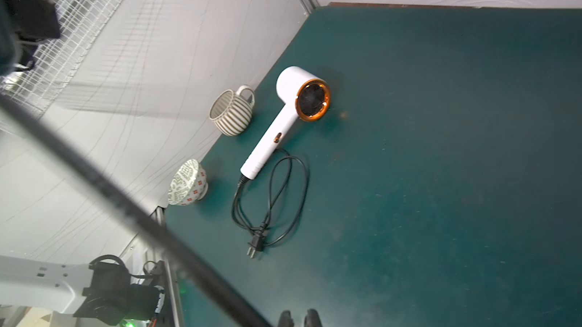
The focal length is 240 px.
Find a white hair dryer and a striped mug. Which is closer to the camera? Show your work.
White hair dryer: pixel (278, 125), depth ≈ 51.3 cm
Striped mug: pixel (231, 116), depth ≈ 62.1 cm
Depths: 51.3 < 62.1
Answer: white hair dryer
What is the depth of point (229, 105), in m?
0.605
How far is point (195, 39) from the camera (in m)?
0.630
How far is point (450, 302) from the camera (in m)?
0.253
